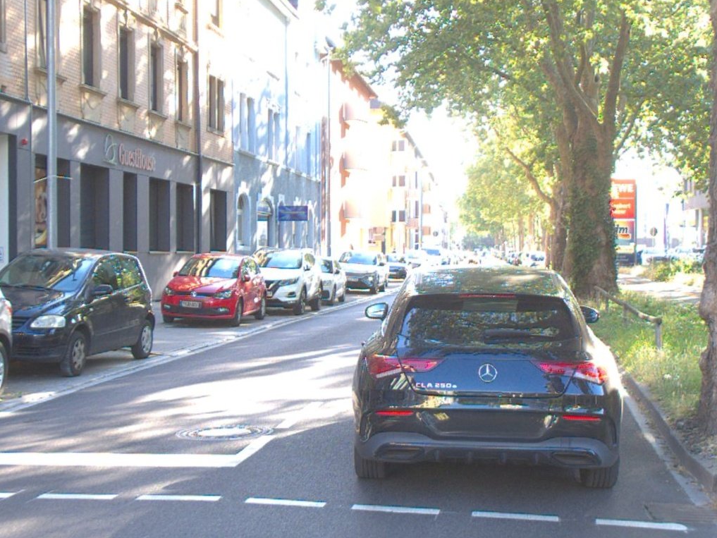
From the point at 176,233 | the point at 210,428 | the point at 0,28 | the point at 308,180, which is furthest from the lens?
the point at 308,180

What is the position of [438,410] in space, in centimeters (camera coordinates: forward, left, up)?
(674, -47, -79)

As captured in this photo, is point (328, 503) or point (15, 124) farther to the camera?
point (15, 124)

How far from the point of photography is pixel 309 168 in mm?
56564

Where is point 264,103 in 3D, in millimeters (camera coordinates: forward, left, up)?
(45875, 3787, 6385)

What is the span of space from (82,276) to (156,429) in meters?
7.55

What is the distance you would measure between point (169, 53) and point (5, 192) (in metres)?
11.6

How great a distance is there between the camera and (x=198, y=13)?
118 feet

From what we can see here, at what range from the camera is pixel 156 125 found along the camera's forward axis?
31.9m

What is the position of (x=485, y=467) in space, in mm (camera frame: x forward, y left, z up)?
(7007, -773, -1155)

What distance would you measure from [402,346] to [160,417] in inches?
182

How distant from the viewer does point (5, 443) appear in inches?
377

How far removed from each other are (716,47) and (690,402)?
3.15 meters

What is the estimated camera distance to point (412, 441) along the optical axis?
6757 millimetres

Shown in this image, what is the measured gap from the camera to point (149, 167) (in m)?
31.0

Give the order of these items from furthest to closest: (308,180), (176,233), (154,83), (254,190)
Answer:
1. (308,180)
2. (254,190)
3. (176,233)
4. (154,83)

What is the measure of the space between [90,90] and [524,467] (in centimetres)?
2164

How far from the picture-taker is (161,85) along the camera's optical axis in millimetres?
32595

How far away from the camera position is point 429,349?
682 centimetres

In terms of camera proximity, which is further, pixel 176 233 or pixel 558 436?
pixel 176 233

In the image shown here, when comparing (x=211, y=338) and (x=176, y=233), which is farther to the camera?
(x=176, y=233)

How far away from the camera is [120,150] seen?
28.7 meters

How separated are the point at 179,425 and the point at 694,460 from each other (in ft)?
14.8
